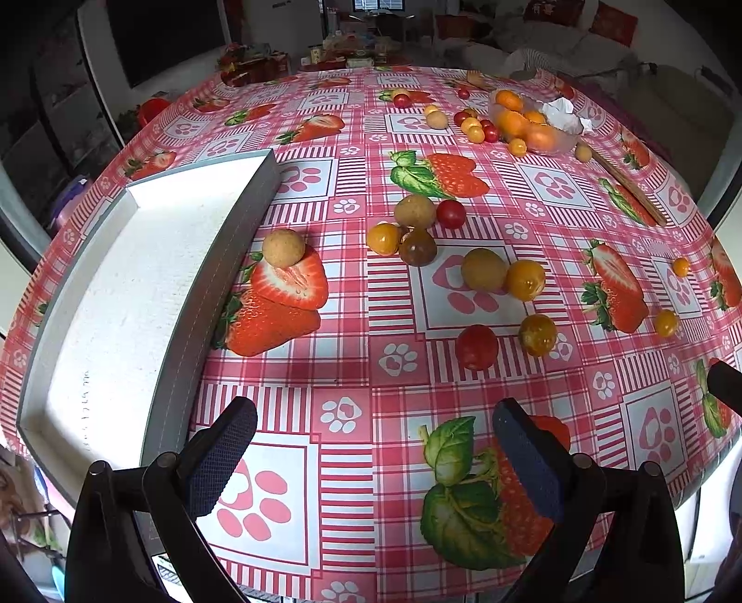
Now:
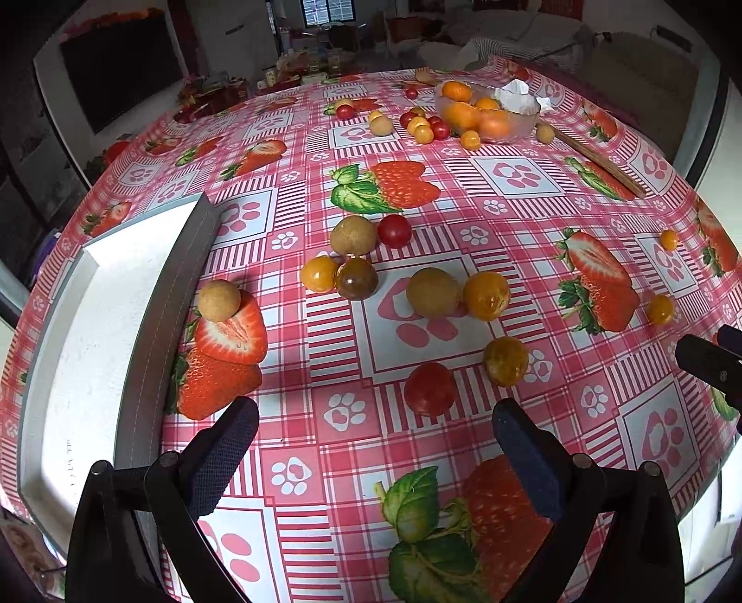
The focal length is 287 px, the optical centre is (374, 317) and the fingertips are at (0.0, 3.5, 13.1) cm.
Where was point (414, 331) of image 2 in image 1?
[462, 300]
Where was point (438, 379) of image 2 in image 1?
[485, 339]
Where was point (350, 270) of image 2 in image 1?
[414, 239]
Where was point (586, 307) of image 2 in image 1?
[603, 307]
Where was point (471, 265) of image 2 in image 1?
[512, 254]
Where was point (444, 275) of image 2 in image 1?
[494, 256]
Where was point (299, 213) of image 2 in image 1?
[360, 184]
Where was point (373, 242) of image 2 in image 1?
[432, 220]
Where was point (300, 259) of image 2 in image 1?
[362, 225]
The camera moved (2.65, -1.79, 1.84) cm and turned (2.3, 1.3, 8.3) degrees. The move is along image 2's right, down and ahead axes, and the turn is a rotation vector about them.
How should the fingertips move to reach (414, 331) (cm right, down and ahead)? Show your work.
Match in image 1: (462, 300)
Lens distortion: too large to triangulate
Depth ≈ 14.6 cm
Right of the camera = (x − centre x) × depth ÷ focal length = (414 − 374) × 14.6 ÷ 287 = 2.0 cm
Down from the camera = (y − centre y) × depth ÷ focal length = (331 − 317) × 14.6 ÷ 287 = 0.7 cm
From the fingertips = (right, down, depth) − fingertips = (2.0, 0.7, 14.6) − (0.0, 3.5, 13.1) = (2.0, -2.8, 1.5) cm
Would the fingertips close on that exact spot? no
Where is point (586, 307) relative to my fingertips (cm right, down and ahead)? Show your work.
Match in image 1: (603, 307)
Lens distortion: too large to triangulate
Depth ≈ 14.3 cm
Right of the camera ≈ 13.2 cm
Down from the camera ≈ -0.6 cm
From the fingertips = (right, down, depth) − fingertips = (13.2, -0.6, 14.3) − (0.0, 3.5, 13.1) = (13.2, -4.1, 1.2) cm
Would the fingertips close on that exact spot? no
